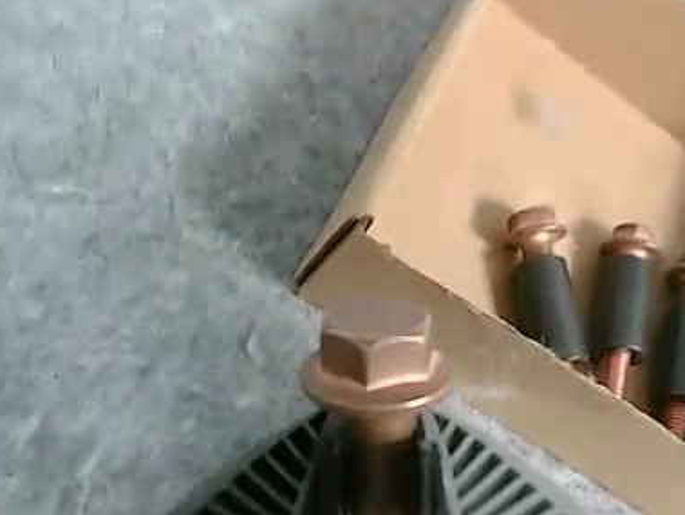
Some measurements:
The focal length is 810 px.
Compute the depth of the copper bolt located at x=373, y=356 in camera coordinates. In centimeters, please. Round it. -> 10 centimetres
In terms of distance from the camera, does point x=362, y=335 exceed point x=619, y=47? (yes/no) -> no
Range to point x=454, y=485? In centimeters, please. Round it. -> 10 centimetres
From the camera, how far is point x=246, y=373? In centimeters, please. Round it. -> 22 centimetres
Can you tell how far point x=4, y=371 is from the camera? In centimeters, please. Round it. -> 20 centimetres
Which is closest to the camera between point x=440, y=286 and point x=573, y=300? -> point x=440, y=286
How far is the copper bolt located at x=373, y=356 from point x=4, y=371? In centimeters, please. Round it. -> 13 centimetres
